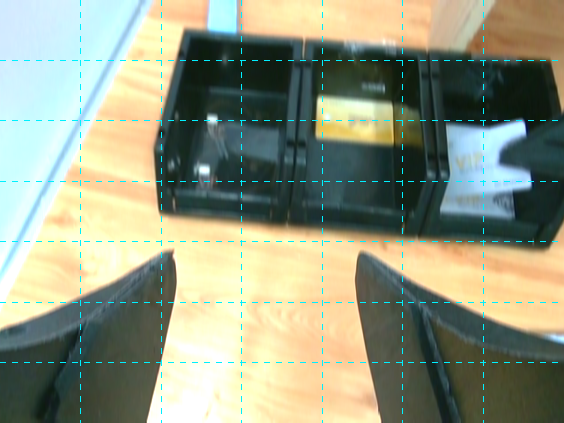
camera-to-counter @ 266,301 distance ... 353 millimetres
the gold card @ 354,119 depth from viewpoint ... 428 millimetres
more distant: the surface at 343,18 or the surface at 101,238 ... the surface at 343,18
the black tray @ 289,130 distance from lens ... 332 millimetres
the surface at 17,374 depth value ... 53 millimetres
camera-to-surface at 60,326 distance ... 75 millimetres
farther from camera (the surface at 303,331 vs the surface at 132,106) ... the surface at 132,106
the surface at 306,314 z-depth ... 351 millimetres
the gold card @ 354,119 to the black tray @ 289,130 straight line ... 125 millimetres
